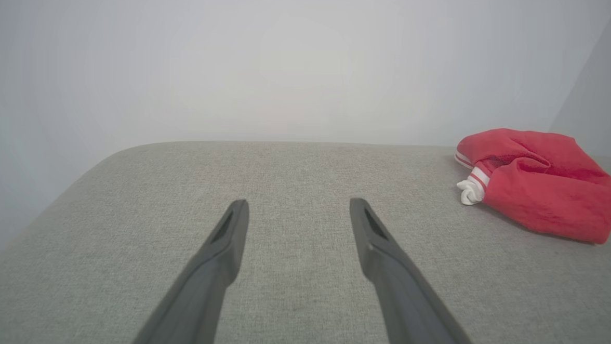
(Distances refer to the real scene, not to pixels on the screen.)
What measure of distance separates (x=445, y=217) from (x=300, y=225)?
15.7 cm

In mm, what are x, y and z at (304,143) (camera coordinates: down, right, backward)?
(-48, -3, -438)

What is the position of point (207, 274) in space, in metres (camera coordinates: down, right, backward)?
(0.029, -0.027, -0.072)

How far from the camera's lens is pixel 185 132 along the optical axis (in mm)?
592

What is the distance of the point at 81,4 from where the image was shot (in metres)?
0.438

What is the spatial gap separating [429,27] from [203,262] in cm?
60.2

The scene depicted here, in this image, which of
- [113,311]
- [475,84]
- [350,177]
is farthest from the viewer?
[475,84]

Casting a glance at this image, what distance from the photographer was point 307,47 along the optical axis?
0.509m

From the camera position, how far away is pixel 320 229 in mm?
259

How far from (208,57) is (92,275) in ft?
1.433

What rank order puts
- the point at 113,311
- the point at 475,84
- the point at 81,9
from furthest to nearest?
the point at 475,84 → the point at 81,9 → the point at 113,311

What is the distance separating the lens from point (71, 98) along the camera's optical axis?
53.5cm

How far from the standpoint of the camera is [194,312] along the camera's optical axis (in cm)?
6.3

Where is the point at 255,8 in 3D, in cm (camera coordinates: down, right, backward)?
(-30.8, -9.4, -46.5)

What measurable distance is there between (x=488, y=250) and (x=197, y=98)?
1.857 ft

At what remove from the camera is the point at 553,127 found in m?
0.693

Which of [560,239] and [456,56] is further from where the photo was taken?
[456,56]

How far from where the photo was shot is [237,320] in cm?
18.7

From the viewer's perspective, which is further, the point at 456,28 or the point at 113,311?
the point at 456,28

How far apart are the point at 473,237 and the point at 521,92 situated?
544mm

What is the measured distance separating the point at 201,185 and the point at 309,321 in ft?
0.685

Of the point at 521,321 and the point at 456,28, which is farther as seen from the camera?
the point at 456,28

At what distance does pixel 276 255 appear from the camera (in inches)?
9.14
